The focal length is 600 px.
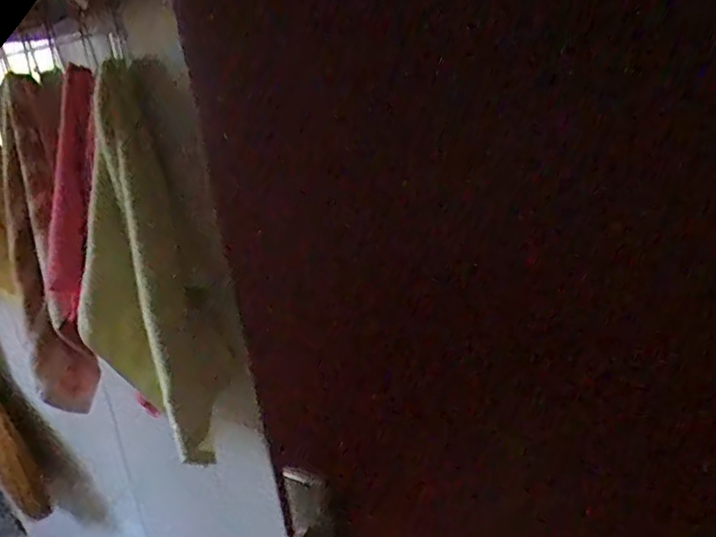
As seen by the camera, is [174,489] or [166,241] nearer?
[166,241]

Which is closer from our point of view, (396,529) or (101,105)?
(396,529)

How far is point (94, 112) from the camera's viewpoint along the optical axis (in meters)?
0.698

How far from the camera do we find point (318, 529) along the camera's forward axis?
0.579m

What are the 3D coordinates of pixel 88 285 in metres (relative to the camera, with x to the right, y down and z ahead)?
(-0.339, 0.022, 0.754)

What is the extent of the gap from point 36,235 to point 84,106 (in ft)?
0.723

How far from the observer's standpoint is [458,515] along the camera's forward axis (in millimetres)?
534

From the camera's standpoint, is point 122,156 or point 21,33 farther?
point 21,33

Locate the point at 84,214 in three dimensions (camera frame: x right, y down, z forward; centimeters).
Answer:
(-33.6, -6.6, 73.6)

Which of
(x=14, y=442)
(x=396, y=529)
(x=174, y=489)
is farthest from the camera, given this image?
(x=14, y=442)

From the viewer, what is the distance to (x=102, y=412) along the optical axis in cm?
105.2

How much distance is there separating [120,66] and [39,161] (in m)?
0.227

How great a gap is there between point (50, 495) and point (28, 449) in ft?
0.367

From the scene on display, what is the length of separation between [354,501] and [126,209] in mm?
416

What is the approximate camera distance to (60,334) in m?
0.862

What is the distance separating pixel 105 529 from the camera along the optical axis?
48.66 inches

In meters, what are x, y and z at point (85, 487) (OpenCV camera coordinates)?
(-0.546, 0.439, 1.203)

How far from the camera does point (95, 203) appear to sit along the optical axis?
0.724 m

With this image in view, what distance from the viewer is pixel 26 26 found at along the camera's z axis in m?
0.784

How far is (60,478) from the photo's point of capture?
1223 millimetres

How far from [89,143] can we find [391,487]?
1.706ft

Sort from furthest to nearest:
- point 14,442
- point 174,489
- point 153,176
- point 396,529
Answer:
point 14,442
point 174,489
point 153,176
point 396,529

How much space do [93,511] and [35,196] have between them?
72.8 cm
